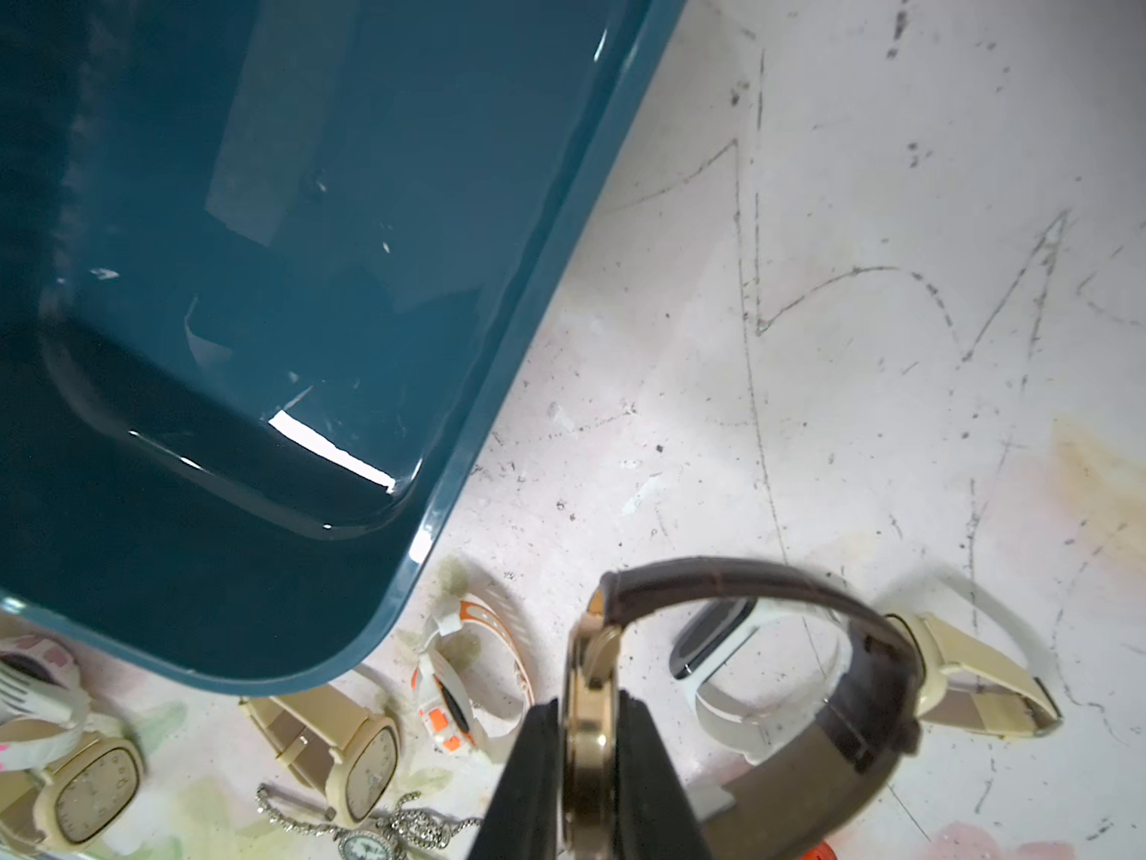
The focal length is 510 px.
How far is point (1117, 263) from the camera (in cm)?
16.4
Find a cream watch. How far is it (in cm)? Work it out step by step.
Location: (333, 745)
Opposite edges: (290, 771), (363, 707)
Size in pixels = √((363 - 290)² + (771 - 707)²) = 97 px
Physical size ≈ 4.0 cm
Distance = focal length × physical size / size in pixels = 510 × 4.0 / 97 = 21.0 cm
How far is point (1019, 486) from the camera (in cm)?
18.5
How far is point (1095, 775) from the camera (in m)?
0.220
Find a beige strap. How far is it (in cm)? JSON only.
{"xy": [956, 710], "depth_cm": 19.9}
